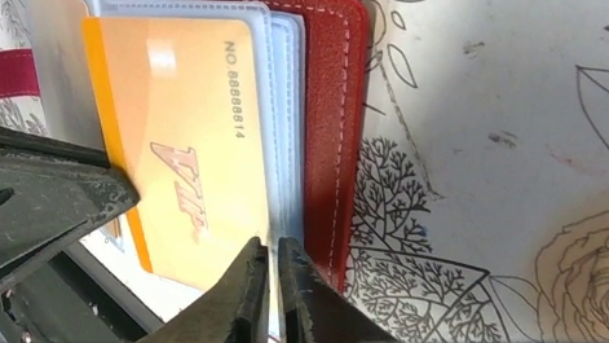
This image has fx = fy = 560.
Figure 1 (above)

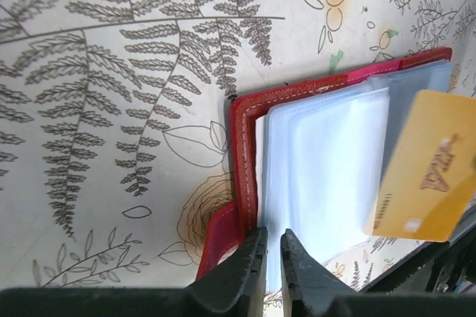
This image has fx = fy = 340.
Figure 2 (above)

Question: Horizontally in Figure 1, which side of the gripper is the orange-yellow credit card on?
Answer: left

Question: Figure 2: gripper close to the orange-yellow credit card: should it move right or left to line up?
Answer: right

